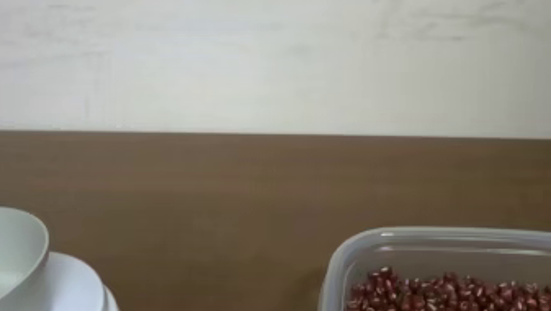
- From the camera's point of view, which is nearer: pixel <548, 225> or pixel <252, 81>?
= pixel <548, 225>
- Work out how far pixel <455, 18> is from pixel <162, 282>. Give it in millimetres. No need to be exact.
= 390
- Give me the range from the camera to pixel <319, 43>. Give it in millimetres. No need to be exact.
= 586
